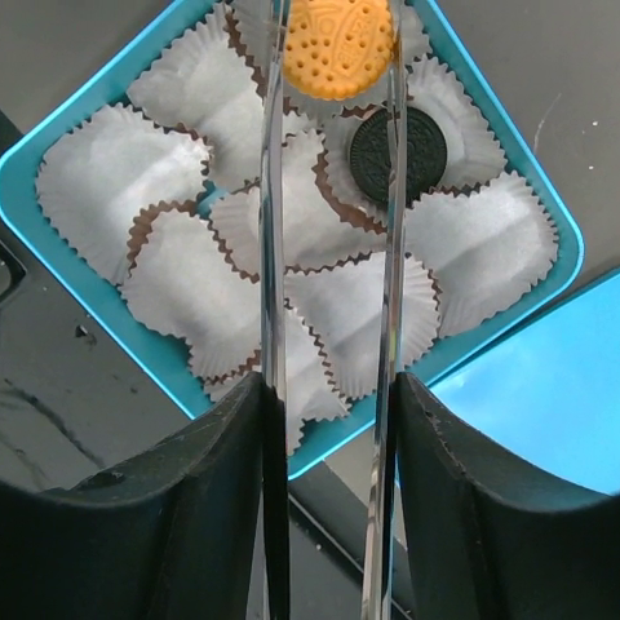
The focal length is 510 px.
<question>Someone who gets it wrong says the blue lid at (605, 393) is on which side of the gripper in the camera view, right or left?</question>
<answer>left</answer>
<question>If a robot asked for the item further right, in the camera's view, chose wrongly, which did it take, the black cookie at (368, 158) or the blue lid at (605, 393)?</question>
<answer>the black cookie</answer>
